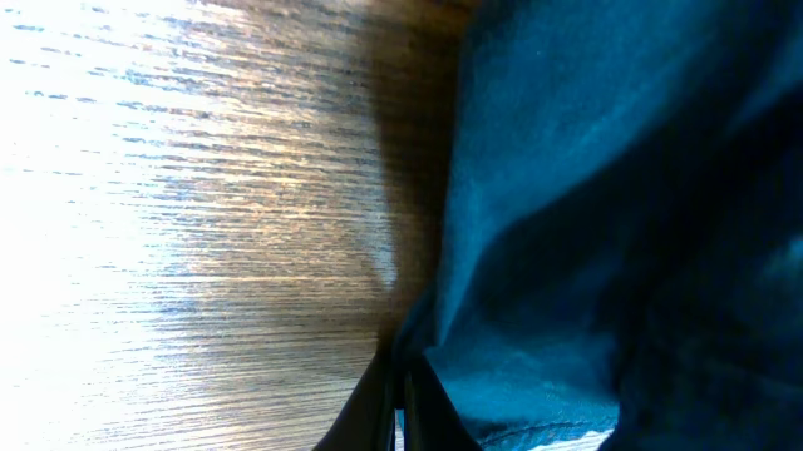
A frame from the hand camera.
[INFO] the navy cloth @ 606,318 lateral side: right
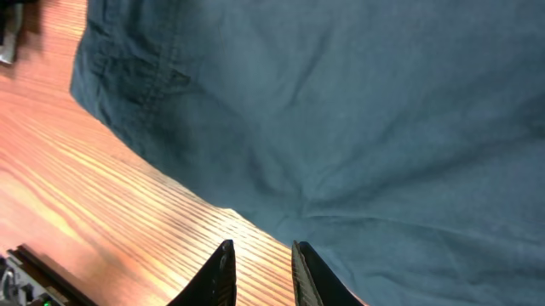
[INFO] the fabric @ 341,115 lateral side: right
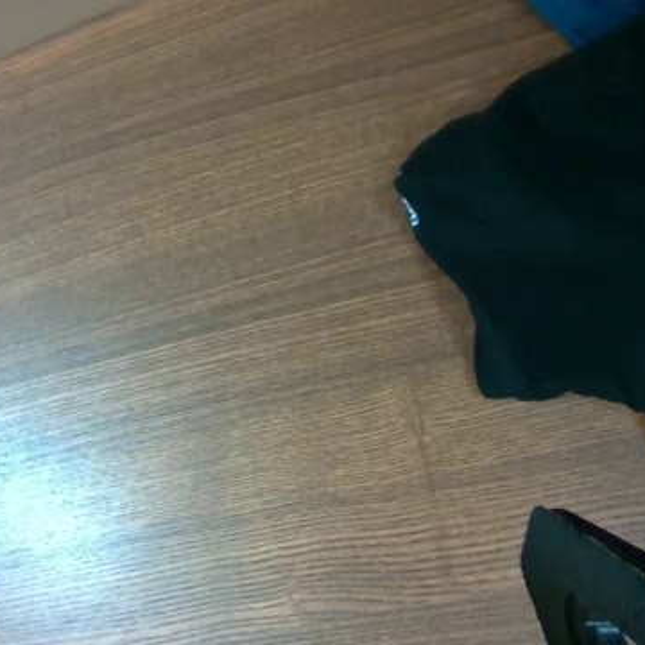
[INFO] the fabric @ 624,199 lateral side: right
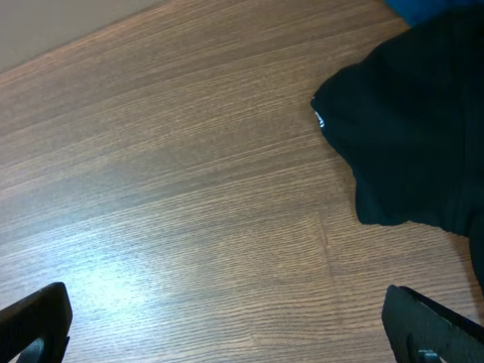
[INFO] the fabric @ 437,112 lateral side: right
